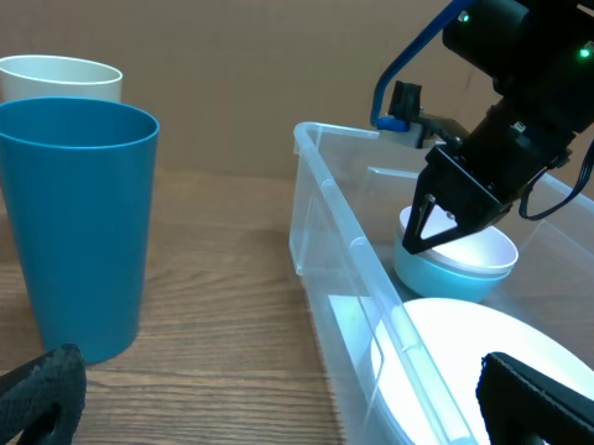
I'm trying to aim at the blue cup at pixel x=73, y=129 — tell me the sideways and up/down shift. Reply in plain English. 13.8 cm to the left and 1.3 cm up, then it's aligned.
Does the white plate at pixel x=465, y=331 lie left or right of the jaws? Reply in plain English. From what I can see, right.
how far left or right do the fingers have to go to be in line with the container at pixel x=589, y=288
Reply in plain English. 29.2 cm to the right, roughly.
Estimate depth: the white plate at pixel x=465, y=331. Reply in plain English. The white plate at pixel x=465, y=331 sits about 33.9 cm away.
What advance is still needed to bring the fingertips level with the container at pixel x=589, y=288? Reply in plain English. Around 24.6 cm to go.
